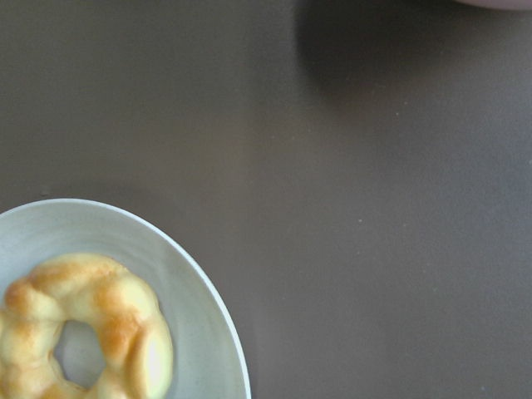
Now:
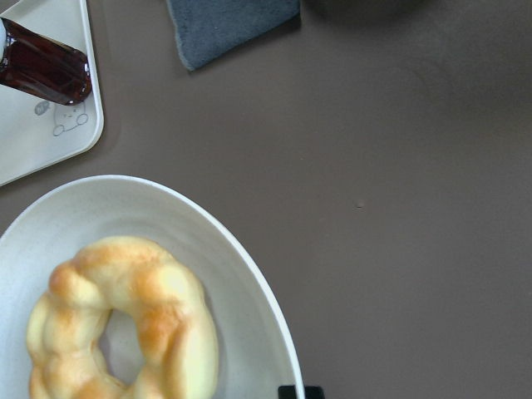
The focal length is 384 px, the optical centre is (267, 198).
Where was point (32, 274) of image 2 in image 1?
out of view
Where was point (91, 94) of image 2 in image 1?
out of view
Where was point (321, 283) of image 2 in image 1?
out of view
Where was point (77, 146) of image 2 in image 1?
out of view
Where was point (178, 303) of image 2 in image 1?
moved
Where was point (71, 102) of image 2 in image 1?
out of view
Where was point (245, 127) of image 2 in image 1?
out of view
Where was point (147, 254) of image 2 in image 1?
moved
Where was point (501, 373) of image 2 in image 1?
out of view
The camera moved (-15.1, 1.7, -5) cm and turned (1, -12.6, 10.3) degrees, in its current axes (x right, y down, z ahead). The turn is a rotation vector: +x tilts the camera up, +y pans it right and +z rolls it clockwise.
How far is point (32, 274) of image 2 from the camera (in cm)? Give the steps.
Match in image 1: out of view, so can't triangulate
Depth ≈ 21.3 cm
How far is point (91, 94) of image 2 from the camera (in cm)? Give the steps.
Match in image 1: out of view, so can't triangulate
Depth ≈ 44.1 cm
